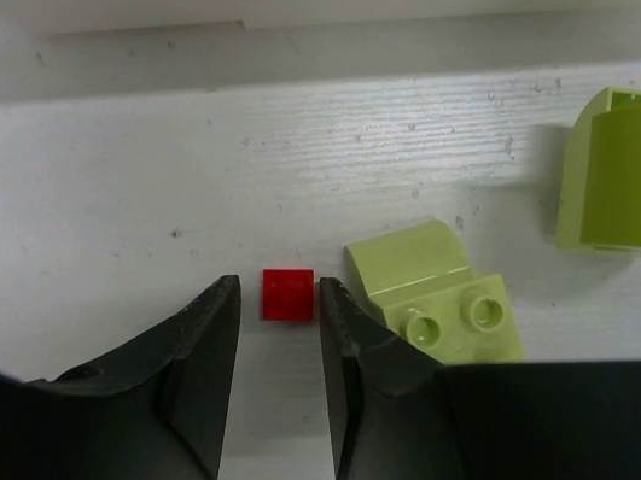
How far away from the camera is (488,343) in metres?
0.117

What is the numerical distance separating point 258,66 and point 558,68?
3.95 inches

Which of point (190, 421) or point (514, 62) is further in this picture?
point (514, 62)

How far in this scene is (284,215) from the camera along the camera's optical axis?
0.154 m

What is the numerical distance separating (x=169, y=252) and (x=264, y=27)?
0.263ft

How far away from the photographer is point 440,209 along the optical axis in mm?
157

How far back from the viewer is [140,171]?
151 mm

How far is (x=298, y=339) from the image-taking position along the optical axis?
0.504 feet

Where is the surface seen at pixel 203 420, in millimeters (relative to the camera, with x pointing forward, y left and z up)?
(94, 23, -36)

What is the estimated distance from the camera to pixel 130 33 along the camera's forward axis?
15.1 centimetres

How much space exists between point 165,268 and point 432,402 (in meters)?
0.125

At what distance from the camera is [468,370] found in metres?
0.035

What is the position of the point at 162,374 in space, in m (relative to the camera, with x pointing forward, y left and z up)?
(0.073, 0.025, -0.021)

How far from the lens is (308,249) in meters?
0.154

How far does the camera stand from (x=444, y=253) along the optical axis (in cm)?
13.8

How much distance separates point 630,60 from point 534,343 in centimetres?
10.1

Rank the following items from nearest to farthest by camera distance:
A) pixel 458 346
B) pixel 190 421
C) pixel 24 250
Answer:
1. pixel 190 421
2. pixel 458 346
3. pixel 24 250

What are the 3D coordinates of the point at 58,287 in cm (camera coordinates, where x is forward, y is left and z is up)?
(15.0, 8.5, -1.5)

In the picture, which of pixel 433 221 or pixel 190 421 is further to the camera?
pixel 433 221

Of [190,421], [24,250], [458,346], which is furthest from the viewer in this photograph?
[24,250]

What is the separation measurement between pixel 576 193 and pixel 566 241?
1.7 cm

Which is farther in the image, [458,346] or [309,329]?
[309,329]

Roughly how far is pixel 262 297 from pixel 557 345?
99mm
